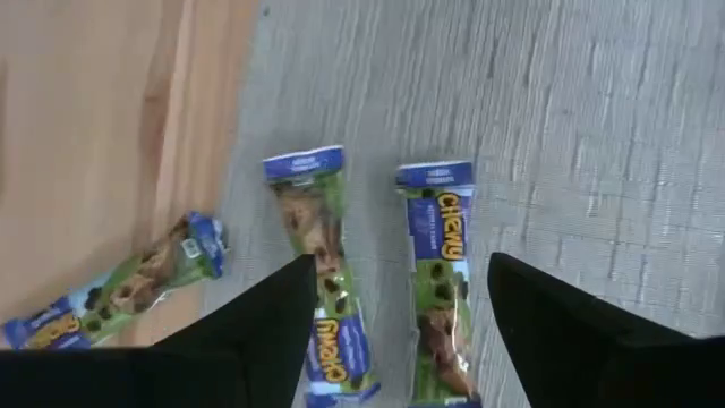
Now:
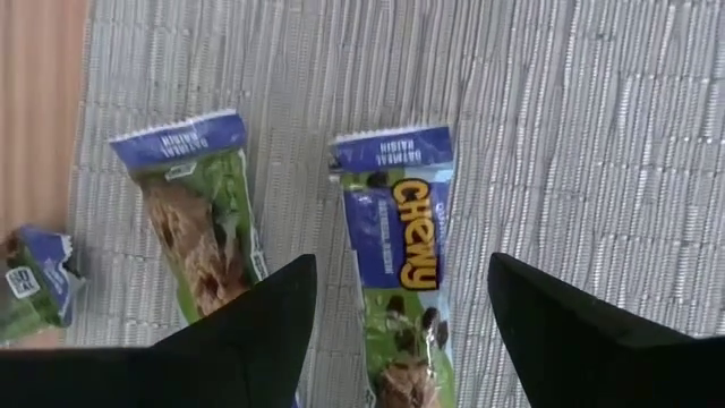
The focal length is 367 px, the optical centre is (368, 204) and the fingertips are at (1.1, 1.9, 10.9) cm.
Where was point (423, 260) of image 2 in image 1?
[455, 242]
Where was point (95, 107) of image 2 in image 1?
[242, 136]
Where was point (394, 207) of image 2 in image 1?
[438, 209]
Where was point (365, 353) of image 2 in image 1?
[414, 300]
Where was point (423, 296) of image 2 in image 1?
[454, 264]
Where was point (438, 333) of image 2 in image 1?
[462, 289]
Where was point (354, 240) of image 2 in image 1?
[411, 229]
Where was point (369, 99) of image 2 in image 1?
[421, 142]
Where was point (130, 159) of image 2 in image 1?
[271, 172]
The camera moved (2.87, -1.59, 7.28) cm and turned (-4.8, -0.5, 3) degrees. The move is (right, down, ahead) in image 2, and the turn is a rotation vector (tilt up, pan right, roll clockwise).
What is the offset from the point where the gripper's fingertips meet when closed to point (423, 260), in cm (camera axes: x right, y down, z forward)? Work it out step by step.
Same point in image 1: (455, 242)
Lens distortion: small
Without the rotation = (455, 242) rotated by (4.8, 0.5, -3) degrees = (459, 207)
Disparity in y = 207 - 260 = -53 px
Pixels from centre = 207 - 204 = 3 px
Depth = (focal length * move down - pixels from centre * move ahead) / disparity = (367 * (-1.59) - 3 * 7.28) / (-53) = (-583.53 - 21.84) / (-53) = -605.37 / (-53) = 11.4 cm
Right of the camera = (x - centre x) * depth / focal length = (423 - 368) * 11.4 / 367 = 1.7 cm
Down from the camera = (y - centre y) * depth / focal length = (260 - 204) * 11.4 / 367 = 1.7 cm
From the fingertips = (right, down, depth) - fingertips = (1.7, 1.7, 11.4) - (1.1, 1.9, 10.9) = (0.6, -0.2, 0.5) cm
Between the fingers? yes
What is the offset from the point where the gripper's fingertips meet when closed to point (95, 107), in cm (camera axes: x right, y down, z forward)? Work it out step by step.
Same point in image 1: (242, 136)
Lens distortion: small
Without the rotation = (242, 136) rotated by (4.8, 0.5, -3) degrees = (239, 111)
Disparity in x = 239 - 95 = 144 px
Pixels from centre = 239 - 368 = -129 px
Depth = (focal length * move right - pixels from centre * move ahead) / disparity = (367 * 2.87 - (-129) * 7.28) / 144 = (1053.29 - (-939.12)) / 144 = 1992.41 / 144 = 13.8 cm
Right of the camera = (x - centre x) * depth / focal length = (95 - 368) * 13.8 / 367 = -10.3 cm
Down from the camera = (y - centre y) * depth / focal length = (107 - 204) * 13.8 / 367 = -3.6 cm
From the fingertips = (right, down, depth) - fingertips = (-10.3, -3.6, 13.8) - (1.1, 1.9, 10.9) = (-11.4, -5.5, 2.9) cm
Between the fingers? no
